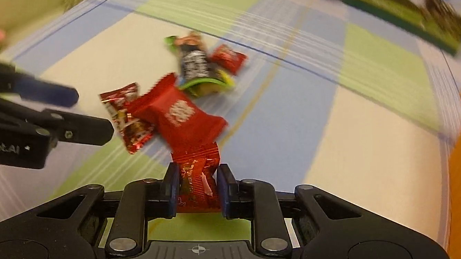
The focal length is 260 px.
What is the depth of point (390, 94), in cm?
24.0
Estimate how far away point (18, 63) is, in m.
0.284
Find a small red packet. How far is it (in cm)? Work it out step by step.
Location: (224, 56)
Edges: (214, 49), (241, 66)
Size in the image = √((241 - 214)² + (66 - 49)²) = 32 px
Physical size ≈ 3.2 cm
Depth = focal length · physical size / size in the image = 260 · 3.2 / 32 = 26.0 cm
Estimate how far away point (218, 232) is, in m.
0.153
